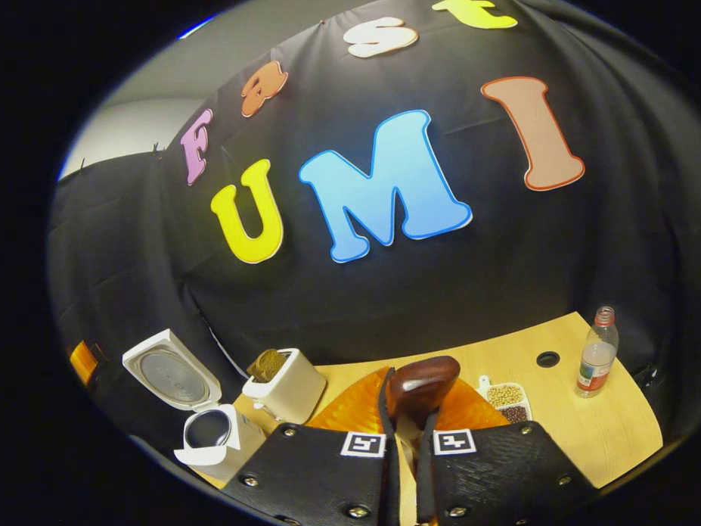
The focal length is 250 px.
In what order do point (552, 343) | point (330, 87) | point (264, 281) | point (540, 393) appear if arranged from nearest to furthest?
point (540, 393)
point (552, 343)
point (330, 87)
point (264, 281)

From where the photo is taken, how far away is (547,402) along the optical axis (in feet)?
0.847

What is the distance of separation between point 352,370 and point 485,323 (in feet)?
1.344

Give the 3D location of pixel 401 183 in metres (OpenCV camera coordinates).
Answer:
(0.095, -0.179, 0.452)

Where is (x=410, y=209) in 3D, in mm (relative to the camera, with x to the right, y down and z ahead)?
(116, -121, 460)

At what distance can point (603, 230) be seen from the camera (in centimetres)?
29.2

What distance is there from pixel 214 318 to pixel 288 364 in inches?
21.58

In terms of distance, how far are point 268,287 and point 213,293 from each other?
322 mm

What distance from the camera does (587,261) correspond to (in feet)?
1.089

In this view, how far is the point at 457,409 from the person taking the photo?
0.261 feet

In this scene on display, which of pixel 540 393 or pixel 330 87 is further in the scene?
pixel 330 87

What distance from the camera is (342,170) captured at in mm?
500

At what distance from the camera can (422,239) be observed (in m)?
0.473

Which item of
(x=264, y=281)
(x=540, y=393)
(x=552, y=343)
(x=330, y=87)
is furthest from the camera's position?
(x=264, y=281)

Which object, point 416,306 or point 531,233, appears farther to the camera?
point 416,306

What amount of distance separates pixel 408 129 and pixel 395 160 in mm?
80

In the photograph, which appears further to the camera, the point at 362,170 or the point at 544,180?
the point at 362,170

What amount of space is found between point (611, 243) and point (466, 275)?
357 mm

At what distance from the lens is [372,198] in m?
0.488

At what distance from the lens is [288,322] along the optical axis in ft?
2.366

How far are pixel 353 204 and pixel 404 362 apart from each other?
1.526ft

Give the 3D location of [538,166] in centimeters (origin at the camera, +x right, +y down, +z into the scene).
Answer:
(33.8, -21.4, 31.9)

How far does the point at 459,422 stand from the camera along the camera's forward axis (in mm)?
71
